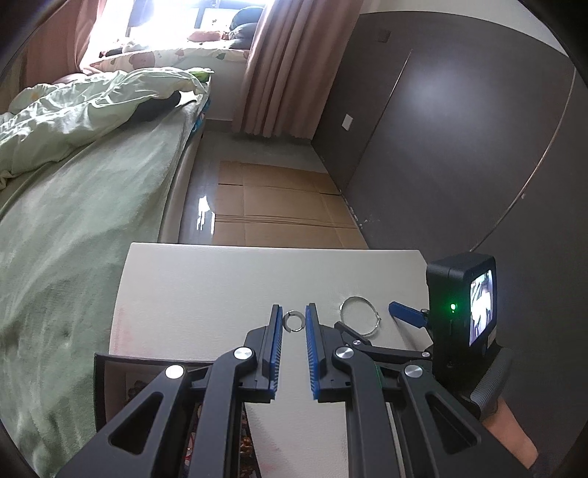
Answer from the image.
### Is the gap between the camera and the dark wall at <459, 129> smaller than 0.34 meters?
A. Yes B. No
B

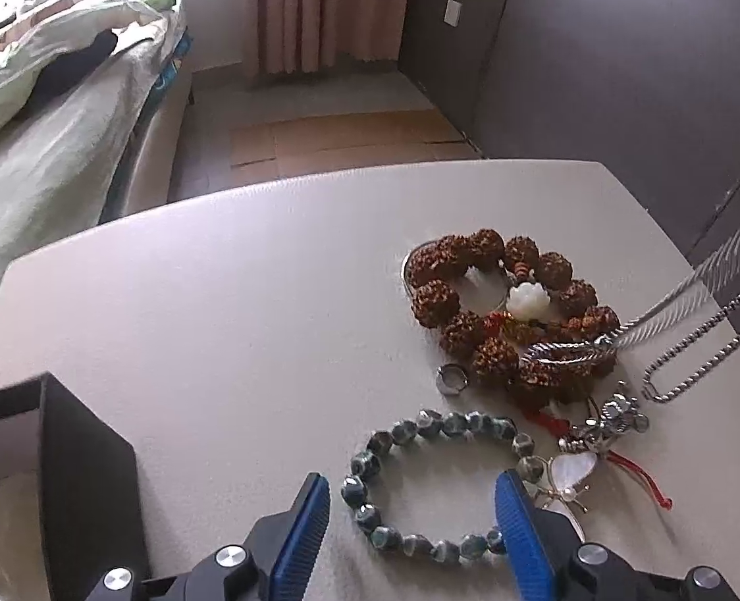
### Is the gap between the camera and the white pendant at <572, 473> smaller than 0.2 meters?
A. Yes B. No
A

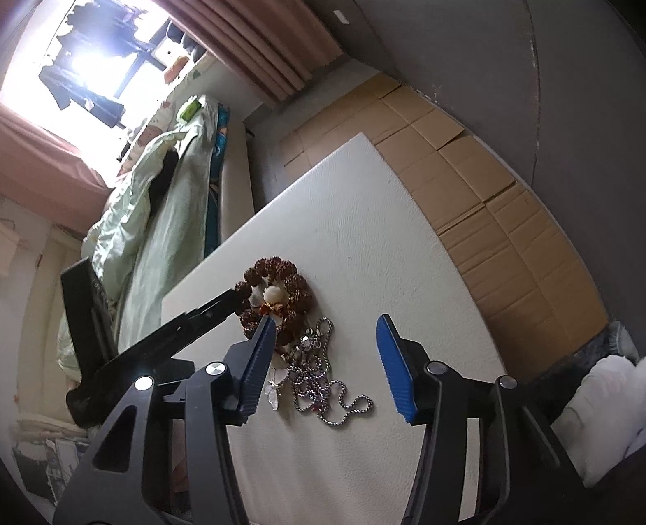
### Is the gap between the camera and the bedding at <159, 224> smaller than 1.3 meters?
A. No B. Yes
B

